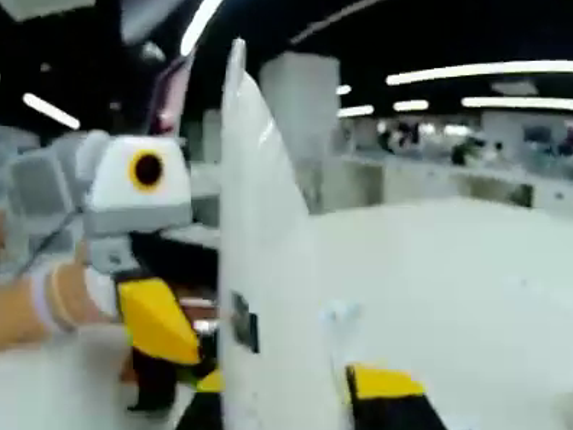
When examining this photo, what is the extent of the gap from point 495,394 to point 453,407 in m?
0.034

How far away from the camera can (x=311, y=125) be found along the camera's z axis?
4385mm

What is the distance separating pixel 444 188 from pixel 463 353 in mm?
2583

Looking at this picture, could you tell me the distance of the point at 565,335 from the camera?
176 mm

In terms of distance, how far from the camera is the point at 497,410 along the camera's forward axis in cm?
12.9

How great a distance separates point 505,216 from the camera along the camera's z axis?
65.4 centimetres

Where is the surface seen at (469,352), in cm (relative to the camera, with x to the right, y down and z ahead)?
(14.2, 10.8, 19.2)

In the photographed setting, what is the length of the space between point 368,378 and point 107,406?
0.187m

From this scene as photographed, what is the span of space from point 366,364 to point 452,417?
3.10 inches

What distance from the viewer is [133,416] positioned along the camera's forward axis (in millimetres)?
152

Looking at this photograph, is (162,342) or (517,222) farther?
(517,222)

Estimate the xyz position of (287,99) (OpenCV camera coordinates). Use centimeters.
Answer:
(-1.2, -169.8, 429.6)

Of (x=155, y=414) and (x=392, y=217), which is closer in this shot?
(x=155, y=414)

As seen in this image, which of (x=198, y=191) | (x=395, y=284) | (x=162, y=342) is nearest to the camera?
(x=162, y=342)

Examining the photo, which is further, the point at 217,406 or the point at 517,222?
the point at 517,222

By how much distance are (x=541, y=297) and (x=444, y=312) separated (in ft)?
0.436

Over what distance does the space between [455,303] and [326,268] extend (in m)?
0.175

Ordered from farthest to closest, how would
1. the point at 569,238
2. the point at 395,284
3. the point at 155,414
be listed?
the point at 569,238, the point at 395,284, the point at 155,414

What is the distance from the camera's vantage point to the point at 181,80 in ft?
2.344

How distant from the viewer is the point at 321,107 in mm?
4364

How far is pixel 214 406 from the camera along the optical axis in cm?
7.3

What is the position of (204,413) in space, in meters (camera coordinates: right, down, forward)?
(-0.024, 0.054, 0.070)

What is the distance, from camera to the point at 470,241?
0.474 m
